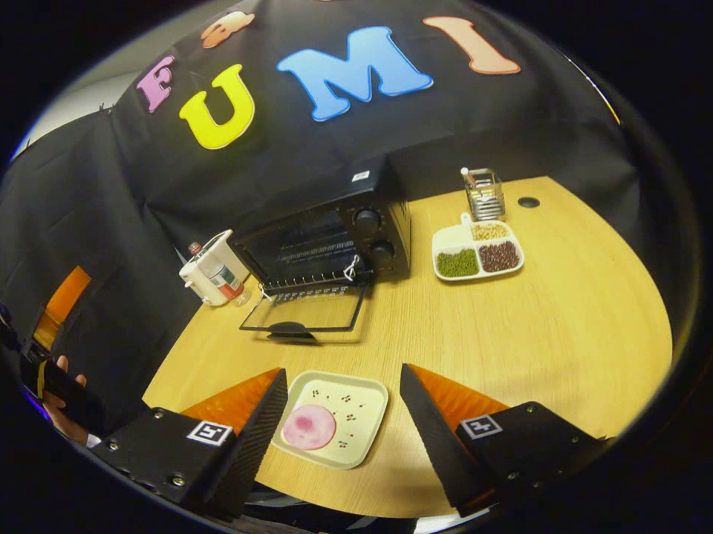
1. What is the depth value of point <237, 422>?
0.071 m
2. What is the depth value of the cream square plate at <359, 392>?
0.260 m
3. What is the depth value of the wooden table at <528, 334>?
0.229 m
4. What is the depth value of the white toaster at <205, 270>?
0.535 m
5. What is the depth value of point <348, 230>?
0.369 m
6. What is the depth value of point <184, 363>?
0.451 m
